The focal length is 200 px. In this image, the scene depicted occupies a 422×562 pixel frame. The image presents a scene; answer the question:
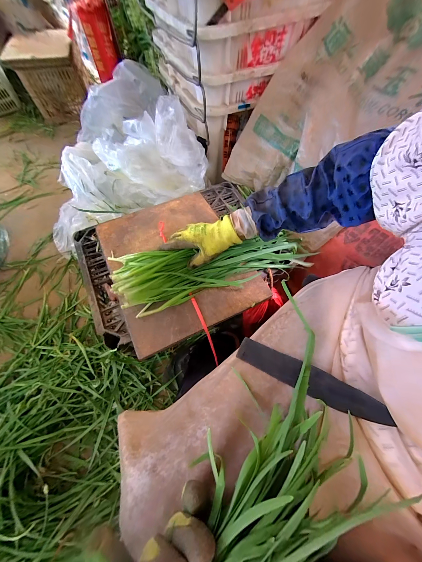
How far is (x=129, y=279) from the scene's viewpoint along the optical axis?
1.182 feet

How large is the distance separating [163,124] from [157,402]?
0.83m

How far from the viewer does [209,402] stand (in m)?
0.25

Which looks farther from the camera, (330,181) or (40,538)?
(40,538)

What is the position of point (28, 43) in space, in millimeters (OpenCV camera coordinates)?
(-834, -1086, 897)

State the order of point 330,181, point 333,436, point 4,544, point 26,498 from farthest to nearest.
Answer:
1. point 26,498
2. point 4,544
3. point 330,181
4. point 333,436

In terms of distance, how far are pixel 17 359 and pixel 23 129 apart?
119.9 centimetres

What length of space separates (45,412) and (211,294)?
0.53 m

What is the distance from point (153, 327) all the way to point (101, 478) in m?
0.43

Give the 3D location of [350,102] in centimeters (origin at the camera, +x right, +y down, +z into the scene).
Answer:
(35.9, -45.9, 50.6)

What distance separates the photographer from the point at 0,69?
95.6 centimetres

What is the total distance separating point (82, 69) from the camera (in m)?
1.10

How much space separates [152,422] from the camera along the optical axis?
299mm

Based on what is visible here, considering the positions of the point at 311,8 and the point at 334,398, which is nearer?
the point at 334,398

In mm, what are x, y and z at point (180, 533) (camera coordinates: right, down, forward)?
(-23, 188, 147)

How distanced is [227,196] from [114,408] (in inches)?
26.60

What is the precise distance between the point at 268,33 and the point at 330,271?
2.210 feet

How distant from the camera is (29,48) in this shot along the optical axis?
881 mm

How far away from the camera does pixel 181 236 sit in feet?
1.30

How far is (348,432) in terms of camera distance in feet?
0.60

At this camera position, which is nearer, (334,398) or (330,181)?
(334,398)

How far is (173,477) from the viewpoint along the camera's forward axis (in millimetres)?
205

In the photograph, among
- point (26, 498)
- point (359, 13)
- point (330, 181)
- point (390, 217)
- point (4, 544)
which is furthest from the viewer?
point (359, 13)
